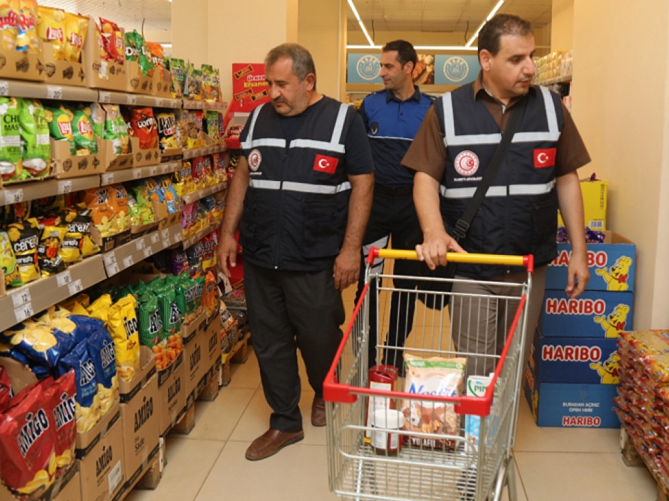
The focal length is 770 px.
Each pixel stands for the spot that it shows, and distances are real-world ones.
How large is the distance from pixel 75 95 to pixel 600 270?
2.59m

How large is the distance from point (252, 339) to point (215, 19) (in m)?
2.88

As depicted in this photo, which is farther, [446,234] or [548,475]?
[548,475]

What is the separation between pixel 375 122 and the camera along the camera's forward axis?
183 inches

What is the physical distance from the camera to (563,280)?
387 centimetres

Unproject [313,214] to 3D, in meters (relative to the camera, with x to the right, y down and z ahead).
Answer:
(-0.09, -0.16, 3.51)

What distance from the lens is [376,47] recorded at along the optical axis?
14311 mm

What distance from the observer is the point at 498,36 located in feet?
9.12

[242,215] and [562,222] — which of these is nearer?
[242,215]

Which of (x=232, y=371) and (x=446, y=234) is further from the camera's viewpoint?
(x=232, y=371)

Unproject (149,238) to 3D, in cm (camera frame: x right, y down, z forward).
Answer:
(-84, -5, 357)

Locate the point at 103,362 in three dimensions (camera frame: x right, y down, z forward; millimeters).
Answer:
(-827, 403, 2808)

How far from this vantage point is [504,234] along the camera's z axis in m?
2.90

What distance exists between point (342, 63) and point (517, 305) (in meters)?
10.4

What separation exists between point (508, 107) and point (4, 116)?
1.76 metres

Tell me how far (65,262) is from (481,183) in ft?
5.06

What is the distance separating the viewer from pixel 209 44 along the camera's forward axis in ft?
18.7

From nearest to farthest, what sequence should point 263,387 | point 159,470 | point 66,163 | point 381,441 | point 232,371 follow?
point 381,441 < point 66,163 < point 159,470 < point 263,387 < point 232,371

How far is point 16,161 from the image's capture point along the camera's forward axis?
2.43m

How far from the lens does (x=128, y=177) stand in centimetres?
327

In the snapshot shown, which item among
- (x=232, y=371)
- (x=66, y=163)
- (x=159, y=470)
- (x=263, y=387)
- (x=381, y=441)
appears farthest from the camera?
(x=232, y=371)

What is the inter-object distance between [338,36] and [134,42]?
931cm

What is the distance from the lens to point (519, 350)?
2.20 m
